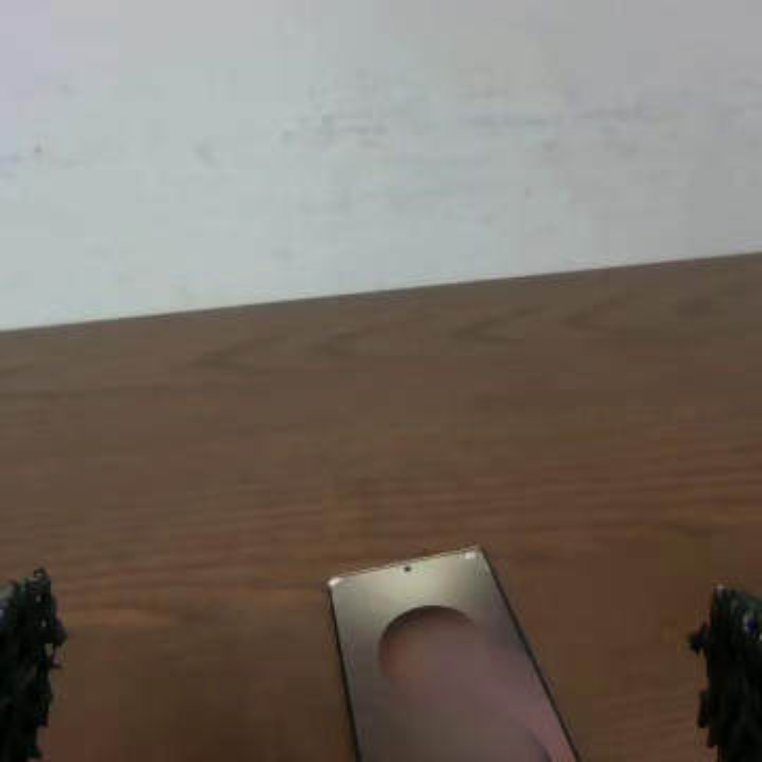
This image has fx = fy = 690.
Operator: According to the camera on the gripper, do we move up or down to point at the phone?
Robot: Down
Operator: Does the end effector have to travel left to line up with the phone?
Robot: No
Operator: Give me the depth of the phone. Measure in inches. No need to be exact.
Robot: 11in
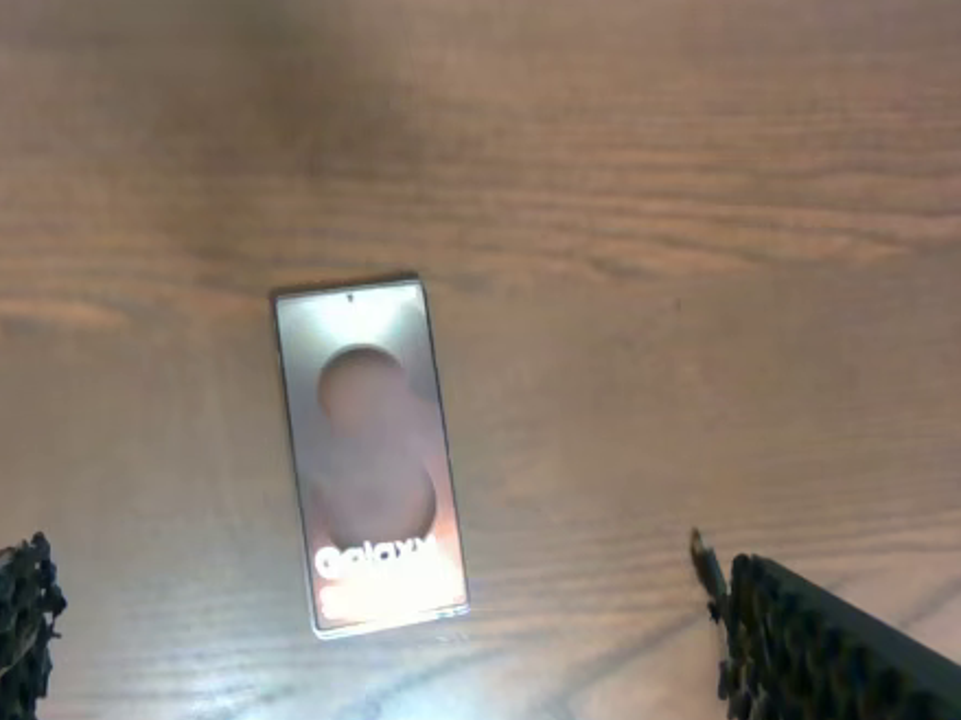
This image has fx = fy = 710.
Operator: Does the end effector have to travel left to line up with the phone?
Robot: Yes
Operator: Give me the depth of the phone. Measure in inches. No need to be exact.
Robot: 14in
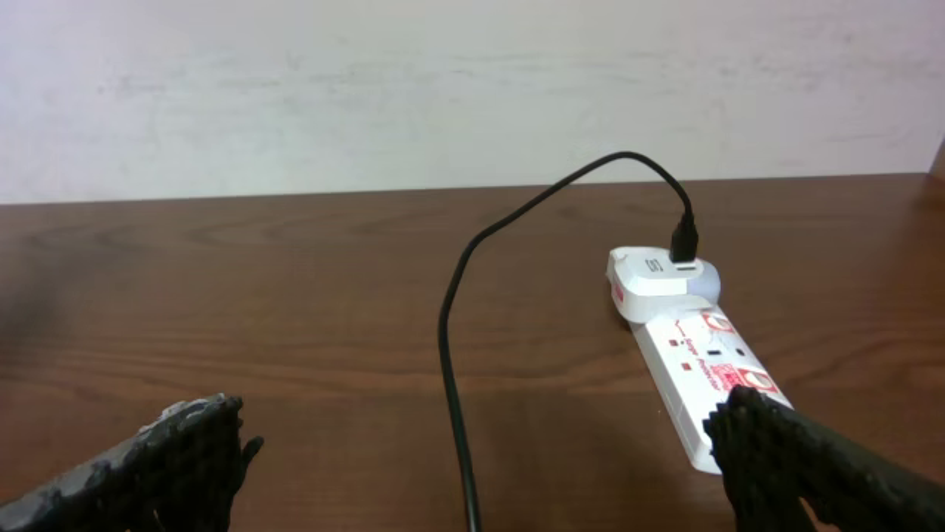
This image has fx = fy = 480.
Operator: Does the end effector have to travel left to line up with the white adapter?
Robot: No
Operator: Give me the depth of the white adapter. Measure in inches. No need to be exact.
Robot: 12in
